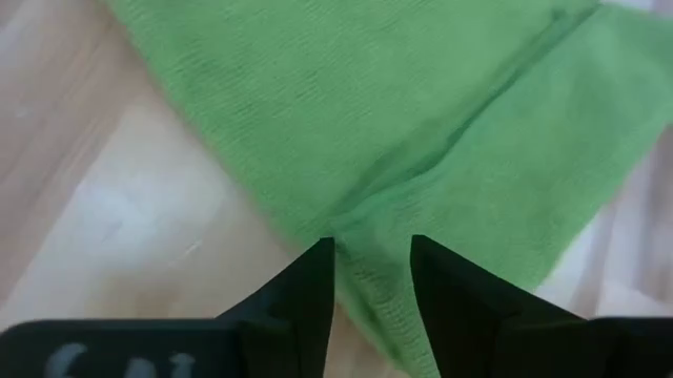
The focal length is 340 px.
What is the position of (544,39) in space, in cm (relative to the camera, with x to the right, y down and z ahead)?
(10.1, -7.6, 16.6)

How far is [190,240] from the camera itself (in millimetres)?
118

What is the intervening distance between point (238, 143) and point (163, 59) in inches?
1.59

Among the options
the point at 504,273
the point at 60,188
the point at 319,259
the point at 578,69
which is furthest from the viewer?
the point at 578,69

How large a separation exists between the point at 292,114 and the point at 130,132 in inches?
2.24

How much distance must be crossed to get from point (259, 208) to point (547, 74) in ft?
0.48

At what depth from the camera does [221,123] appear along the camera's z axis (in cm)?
12.3

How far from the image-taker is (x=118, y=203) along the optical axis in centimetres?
11.4

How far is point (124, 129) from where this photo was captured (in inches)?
4.61

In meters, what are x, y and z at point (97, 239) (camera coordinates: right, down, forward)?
(-0.079, 0.016, 0.110)

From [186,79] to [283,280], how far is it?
0.291 feet

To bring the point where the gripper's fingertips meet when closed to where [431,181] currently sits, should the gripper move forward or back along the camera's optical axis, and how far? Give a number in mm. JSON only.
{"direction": "forward", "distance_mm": 27}

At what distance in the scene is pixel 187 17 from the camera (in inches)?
4.96

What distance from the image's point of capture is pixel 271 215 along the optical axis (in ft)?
0.41

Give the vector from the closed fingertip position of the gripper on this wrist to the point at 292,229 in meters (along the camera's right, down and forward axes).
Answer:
(-0.027, -0.005, 0.016)

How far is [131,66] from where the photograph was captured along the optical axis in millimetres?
121

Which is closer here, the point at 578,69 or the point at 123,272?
the point at 123,272

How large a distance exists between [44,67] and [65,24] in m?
0.02

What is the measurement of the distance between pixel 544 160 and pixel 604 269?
66 millimetres

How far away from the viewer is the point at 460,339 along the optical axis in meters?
0.07

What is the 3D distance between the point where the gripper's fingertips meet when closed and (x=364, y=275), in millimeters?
16

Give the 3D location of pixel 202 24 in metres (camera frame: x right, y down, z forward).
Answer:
(-0.051, -0.063, 0.126)

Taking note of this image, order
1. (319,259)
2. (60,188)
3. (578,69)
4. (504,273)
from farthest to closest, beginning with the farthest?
(578,69) > (504,273) > (60,188) > (319,259)

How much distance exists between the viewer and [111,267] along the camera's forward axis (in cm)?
11.1

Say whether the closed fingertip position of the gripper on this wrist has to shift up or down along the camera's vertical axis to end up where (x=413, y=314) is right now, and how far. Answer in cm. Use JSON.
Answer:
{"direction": "down", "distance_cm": 2.5}

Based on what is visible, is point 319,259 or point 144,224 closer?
point 319,259

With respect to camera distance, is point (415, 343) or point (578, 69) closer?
point (415, 343)
